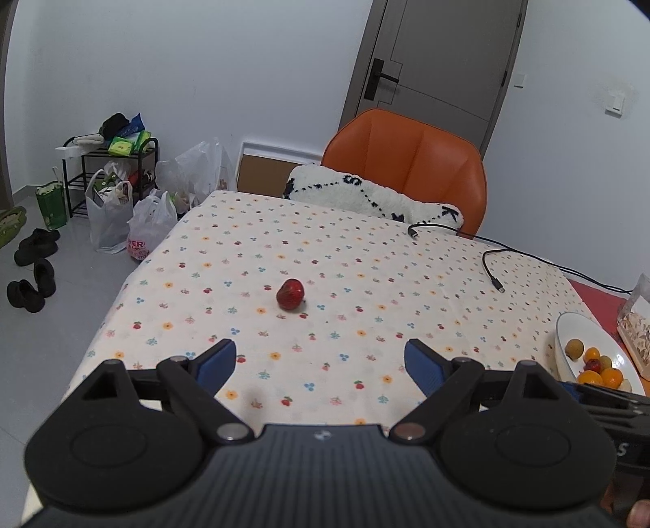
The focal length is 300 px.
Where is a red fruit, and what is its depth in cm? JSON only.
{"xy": [289, 295], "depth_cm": 25.0}
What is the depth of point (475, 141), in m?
1.50
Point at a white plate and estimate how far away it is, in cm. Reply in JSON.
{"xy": [572, 325], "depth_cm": 29.6}
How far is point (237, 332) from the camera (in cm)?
22.7
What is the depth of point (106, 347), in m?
0.18
